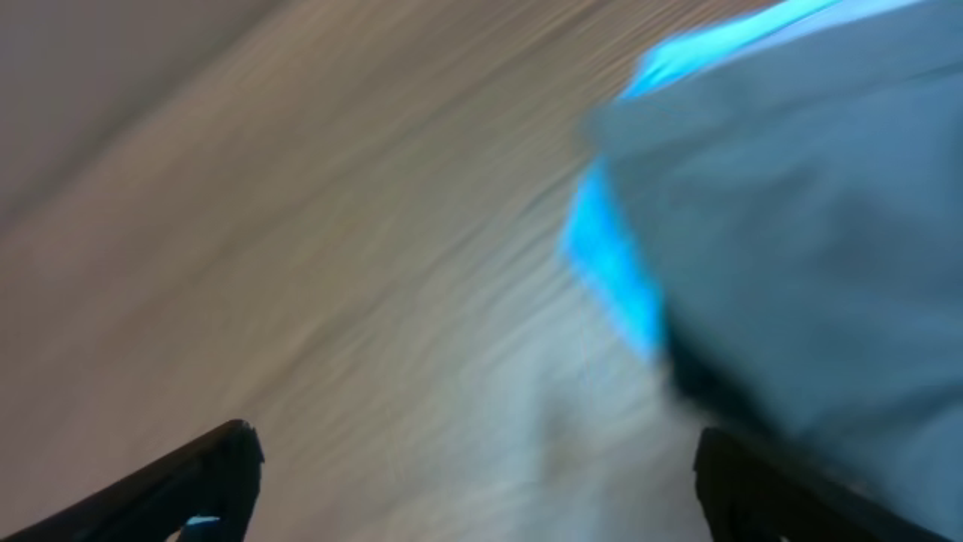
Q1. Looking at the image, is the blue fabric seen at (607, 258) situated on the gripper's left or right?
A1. Right.

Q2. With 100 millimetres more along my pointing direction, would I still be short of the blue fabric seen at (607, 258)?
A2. Yes.

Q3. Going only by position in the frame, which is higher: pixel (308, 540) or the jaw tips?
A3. The jaw tips.

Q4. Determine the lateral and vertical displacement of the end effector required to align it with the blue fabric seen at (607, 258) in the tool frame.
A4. Right 67 millimetres and down 30 millimetres.

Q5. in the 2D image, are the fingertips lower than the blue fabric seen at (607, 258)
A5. Yes.

